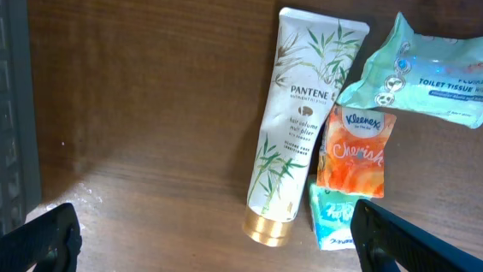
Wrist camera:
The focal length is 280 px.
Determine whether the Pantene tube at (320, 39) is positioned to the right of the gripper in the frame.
Yes
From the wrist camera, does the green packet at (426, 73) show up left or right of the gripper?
right
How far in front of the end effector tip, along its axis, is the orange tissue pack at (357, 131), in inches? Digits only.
5.5
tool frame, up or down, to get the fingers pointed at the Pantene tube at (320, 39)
up
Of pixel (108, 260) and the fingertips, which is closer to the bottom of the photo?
Pixel (108, 260)
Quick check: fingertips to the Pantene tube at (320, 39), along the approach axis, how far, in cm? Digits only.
16.9
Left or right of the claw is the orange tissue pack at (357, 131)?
right
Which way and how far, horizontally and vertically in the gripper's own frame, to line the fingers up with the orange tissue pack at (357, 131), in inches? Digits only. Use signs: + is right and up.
4.8, -1.7
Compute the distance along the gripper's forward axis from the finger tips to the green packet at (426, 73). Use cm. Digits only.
13.3
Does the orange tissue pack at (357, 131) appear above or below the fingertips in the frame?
Above
